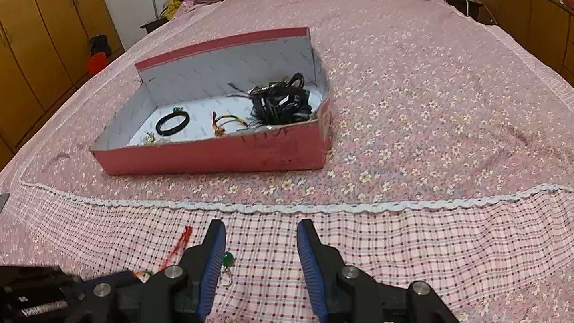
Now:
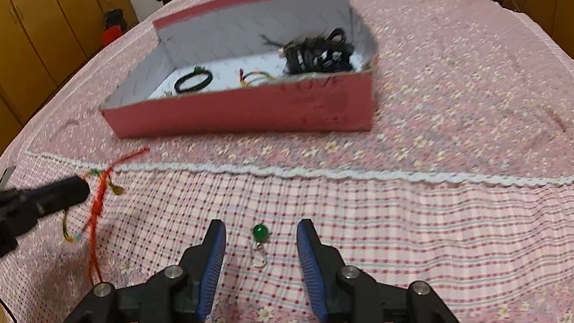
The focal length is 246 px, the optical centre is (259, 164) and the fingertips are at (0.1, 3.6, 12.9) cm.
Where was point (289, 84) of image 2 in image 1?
[248, 135]
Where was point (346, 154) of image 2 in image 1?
[299, 191]
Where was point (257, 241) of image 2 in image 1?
[224, 265]
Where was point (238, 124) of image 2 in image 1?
[210, 166]
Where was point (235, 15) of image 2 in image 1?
[209, 59]
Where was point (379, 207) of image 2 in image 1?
[323, 236]
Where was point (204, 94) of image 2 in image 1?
[179, 144]
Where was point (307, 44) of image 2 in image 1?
[269, 91]
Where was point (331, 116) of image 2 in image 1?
[286, 158]
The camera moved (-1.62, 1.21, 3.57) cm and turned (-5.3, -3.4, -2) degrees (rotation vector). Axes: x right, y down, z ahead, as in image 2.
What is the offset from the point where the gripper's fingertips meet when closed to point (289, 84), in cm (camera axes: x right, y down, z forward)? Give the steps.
Match in image 1: (248, 135)
Lens distortion: too large to triangulate
Estimated depth ≈ 15.5 cm
Right of the camera ≈ 2.0 cm
Down from the camera ≈ -5.3 cm
From the fingertips = (right, down, depth) − fingertips = (2.0, -5.3, 15.5) − (0.1, 3.6, 12.9) = (1.9, -8.9, 2.6) cm
Between the fingers? no
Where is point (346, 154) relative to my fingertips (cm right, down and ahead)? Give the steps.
Match in image 1: (299, 191)
Lens distortion: too large to triangulate
Estimated depth ≈ 16.3 cm
Right of the camera ≈ 6.1 cm
Down from the camera ≈ -0.7 cm
From the fingertips = (right, down, depth) − fingertips = (6.1, -0.7, 16.3) − (0.1, 3.6, 12.9) = (6.0, -4.3, 3.4) cm
Between the fingers? no
